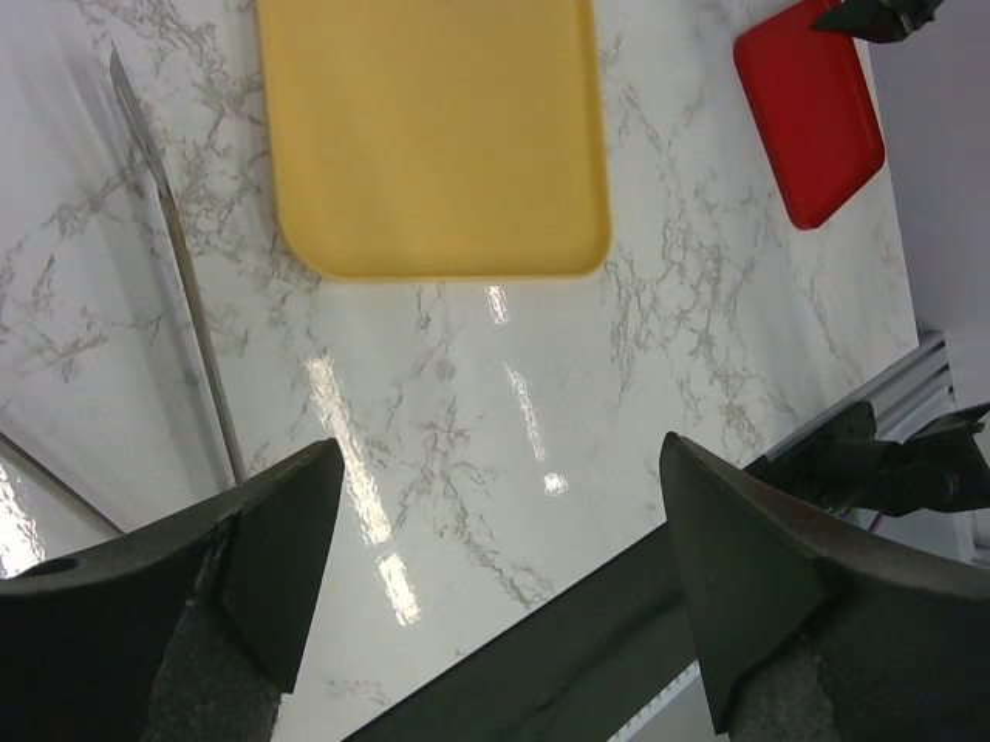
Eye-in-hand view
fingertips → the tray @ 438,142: 25.8 cm
